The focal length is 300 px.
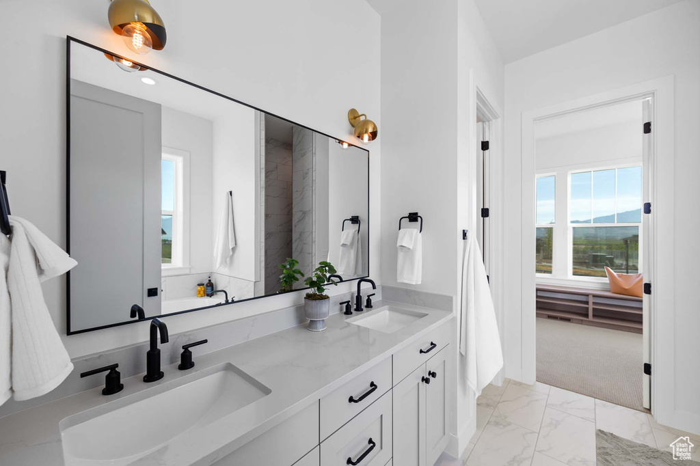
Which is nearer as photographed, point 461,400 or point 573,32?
point 461,400

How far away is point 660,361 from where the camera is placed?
6.77 ft

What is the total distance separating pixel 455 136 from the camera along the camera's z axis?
179cm

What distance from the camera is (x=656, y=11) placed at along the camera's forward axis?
2.11 m

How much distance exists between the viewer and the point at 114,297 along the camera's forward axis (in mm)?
972

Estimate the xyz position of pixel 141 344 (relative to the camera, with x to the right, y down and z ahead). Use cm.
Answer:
(-70, 37, 101)

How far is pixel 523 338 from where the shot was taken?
2.62m

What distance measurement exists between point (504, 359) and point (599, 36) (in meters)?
2.75

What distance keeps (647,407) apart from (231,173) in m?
3.21

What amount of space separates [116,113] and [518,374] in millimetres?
3244

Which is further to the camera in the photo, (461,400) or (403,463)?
(461,400)

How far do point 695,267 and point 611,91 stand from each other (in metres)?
1.36

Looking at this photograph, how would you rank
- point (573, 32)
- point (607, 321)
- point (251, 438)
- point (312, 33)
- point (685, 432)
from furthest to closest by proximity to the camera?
point (607, 321)
point (573, 32)
point (685, 432)
point (312, 33)
point (251, 438)

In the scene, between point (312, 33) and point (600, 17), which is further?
point (600, 17)

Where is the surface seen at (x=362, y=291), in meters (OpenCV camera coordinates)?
(0.08, 0.39, 2.01)

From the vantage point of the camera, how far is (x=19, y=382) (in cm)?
63

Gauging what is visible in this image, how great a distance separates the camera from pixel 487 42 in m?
2.28

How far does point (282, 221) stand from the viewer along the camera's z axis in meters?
1.51

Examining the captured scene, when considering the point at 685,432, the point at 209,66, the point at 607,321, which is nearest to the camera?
the point at 209,66

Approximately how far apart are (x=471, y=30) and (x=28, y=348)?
2.52 m

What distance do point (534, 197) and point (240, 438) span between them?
2.75 metres

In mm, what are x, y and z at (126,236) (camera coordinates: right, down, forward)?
(-745, 13, 1004)

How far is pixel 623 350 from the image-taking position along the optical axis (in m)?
3.26
